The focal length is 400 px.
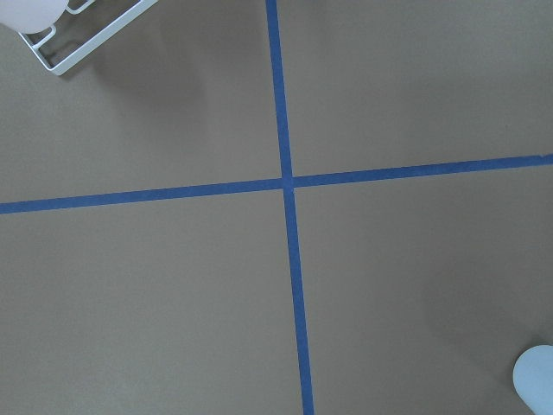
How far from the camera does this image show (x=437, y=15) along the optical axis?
1.215ft

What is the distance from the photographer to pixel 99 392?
0.375 metres

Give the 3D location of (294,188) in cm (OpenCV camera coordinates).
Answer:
(1.6, -2.0, 37.1)

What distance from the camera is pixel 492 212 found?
0.368m

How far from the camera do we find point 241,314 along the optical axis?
1.221 ft

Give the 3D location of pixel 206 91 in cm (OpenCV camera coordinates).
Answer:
(-6.6, -11.0, 37.3)

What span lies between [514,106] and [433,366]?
25.0 centimetres

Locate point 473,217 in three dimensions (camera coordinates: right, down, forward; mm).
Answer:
(180, 7, 369)

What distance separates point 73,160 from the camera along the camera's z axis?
37.5 cm

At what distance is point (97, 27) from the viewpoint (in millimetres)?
374

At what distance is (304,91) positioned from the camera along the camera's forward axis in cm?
37.2

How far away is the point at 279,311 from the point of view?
1.219 ft

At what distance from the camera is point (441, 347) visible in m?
0.369

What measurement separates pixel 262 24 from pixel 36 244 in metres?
0.294

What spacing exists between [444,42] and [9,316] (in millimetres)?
480

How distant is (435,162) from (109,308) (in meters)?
0.331

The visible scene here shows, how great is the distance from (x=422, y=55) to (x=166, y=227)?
0.937ft

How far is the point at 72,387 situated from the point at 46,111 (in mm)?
260
